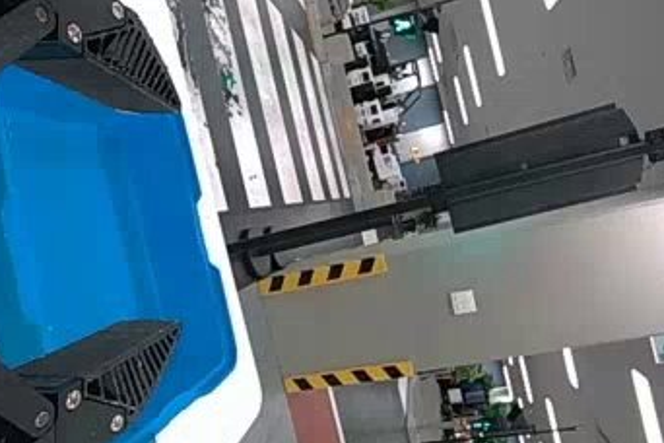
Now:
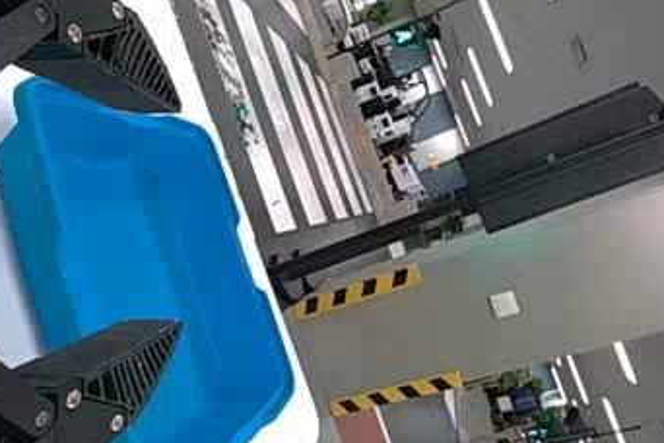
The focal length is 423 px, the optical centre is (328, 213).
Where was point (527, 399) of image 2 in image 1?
[476, 393]
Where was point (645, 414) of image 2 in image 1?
[582, 417]
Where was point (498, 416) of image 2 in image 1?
[447, 407]
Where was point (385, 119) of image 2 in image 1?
[374, 106]
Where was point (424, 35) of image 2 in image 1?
[423, 27]
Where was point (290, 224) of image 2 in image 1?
[265, 200]
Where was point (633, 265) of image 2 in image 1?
[588, 278]
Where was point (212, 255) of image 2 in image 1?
[169, 228]
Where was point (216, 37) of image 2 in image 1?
[210, 1]
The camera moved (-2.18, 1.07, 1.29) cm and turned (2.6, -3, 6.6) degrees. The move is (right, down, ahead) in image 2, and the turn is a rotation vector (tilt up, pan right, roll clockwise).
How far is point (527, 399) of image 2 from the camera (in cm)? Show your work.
Match in image 1: (476, 393)
Lens distortion: small
With the camera's turn undone = (476, 393) rotated by (-2.6, 3, -6.6) degrees = (526, 400)
Shift in x = 526 - 527 = -1 px, too small to triangulate
Depth by eye ≈ 755.0 cm
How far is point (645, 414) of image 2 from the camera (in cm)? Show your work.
Match in image 1: (582, 417)
Lens distortion: small
With the camera's turn undone = (582, 417) rotated by (-2.6, 3, -6.6) degrees = (644, 415)
Shift in x = 644 - 645 = -1 px, too small to triangulate
Depth by eye ≈ 554.4 cm
